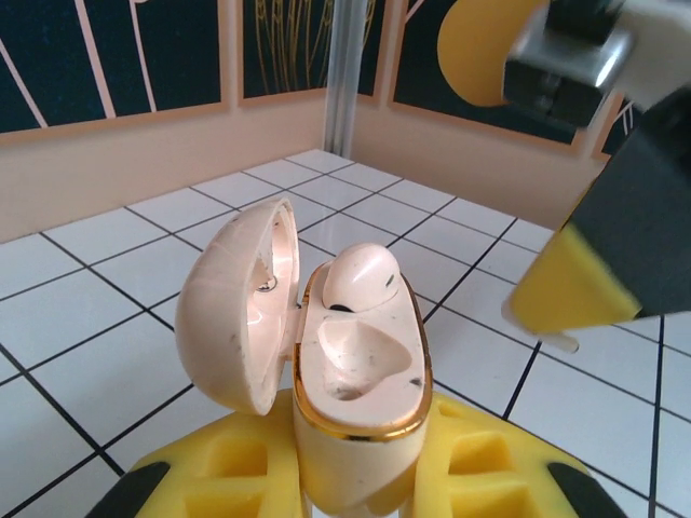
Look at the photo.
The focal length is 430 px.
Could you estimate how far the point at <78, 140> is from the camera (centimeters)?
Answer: It's roughly 47 cm from the lens.
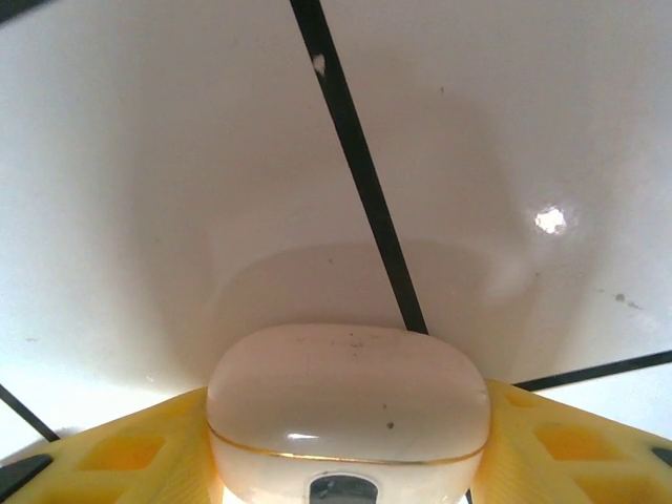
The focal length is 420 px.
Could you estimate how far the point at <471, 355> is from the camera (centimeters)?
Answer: It's roughly 9 cm from the lens.
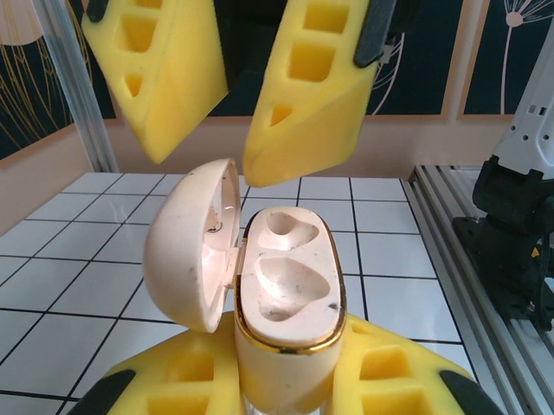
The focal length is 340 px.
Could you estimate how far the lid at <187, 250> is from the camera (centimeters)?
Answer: It's roughly 6 cm from the lens.
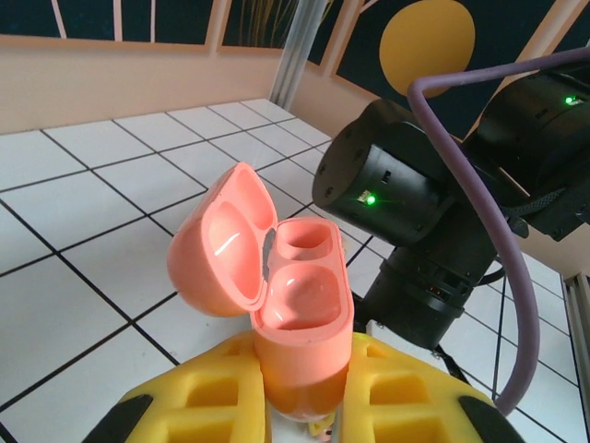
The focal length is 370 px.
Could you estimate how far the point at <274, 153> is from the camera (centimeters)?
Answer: It's roughly 64 cm from the lens.
